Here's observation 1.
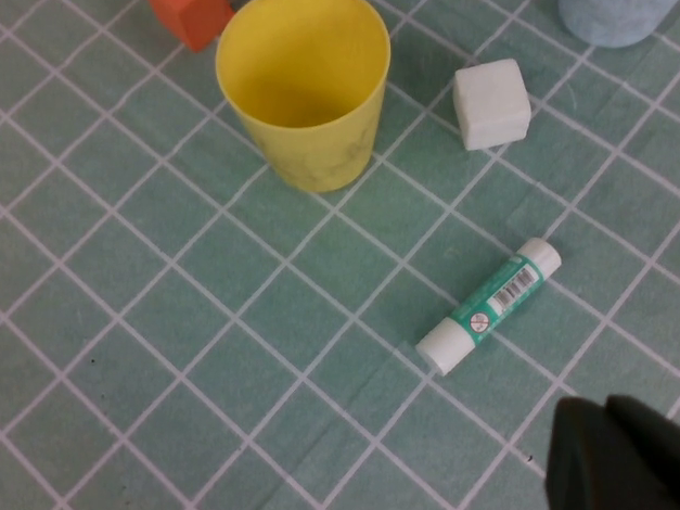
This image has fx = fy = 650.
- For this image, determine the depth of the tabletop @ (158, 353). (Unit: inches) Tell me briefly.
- Roughly 13.4in from the viewpoint.
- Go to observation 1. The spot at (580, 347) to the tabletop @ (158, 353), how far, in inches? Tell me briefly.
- The distance is about 8.4in.
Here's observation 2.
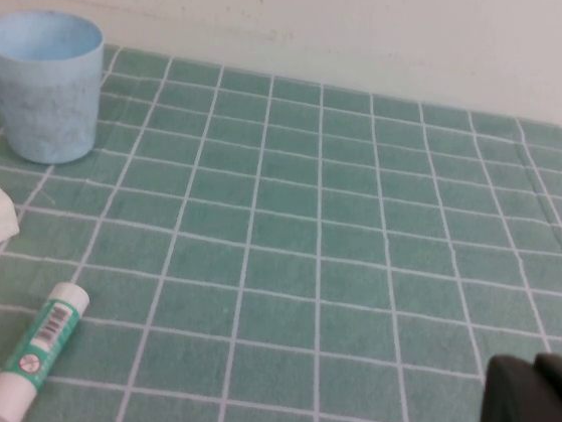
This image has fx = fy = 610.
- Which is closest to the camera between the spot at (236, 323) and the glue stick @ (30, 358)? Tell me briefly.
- I'd say the glue stick @ (30, 358).
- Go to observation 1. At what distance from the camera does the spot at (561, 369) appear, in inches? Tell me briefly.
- 12.8in or so.
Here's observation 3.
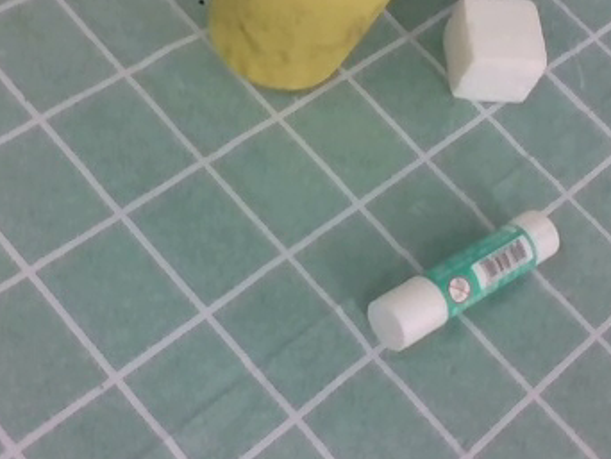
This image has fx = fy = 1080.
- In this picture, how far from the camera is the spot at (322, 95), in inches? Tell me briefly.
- 17.4in from the camera.
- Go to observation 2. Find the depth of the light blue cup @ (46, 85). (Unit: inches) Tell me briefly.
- The camera is 15.3in from the light blue cup @ (46, 85).
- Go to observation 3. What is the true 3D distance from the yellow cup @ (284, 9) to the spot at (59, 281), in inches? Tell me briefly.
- I get 4.8in.
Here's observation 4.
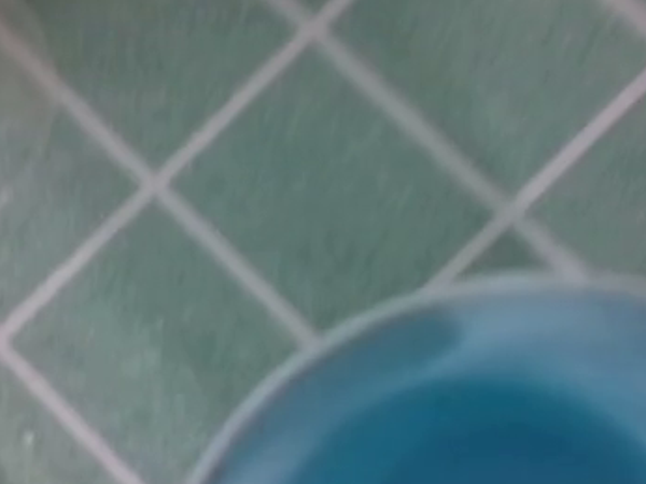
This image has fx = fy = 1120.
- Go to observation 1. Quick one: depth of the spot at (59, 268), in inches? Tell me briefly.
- Approximately 14.2in.
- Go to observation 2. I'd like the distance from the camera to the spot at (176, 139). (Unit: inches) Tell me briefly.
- Maybe 19.2in.
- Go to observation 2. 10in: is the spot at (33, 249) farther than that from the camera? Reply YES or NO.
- YES
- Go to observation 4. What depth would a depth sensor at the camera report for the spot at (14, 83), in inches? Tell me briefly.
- Around 8.5in.
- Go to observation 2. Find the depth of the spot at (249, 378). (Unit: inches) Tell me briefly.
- 12.8in or so.
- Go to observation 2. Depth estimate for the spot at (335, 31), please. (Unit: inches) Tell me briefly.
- Roughly 22.7in.
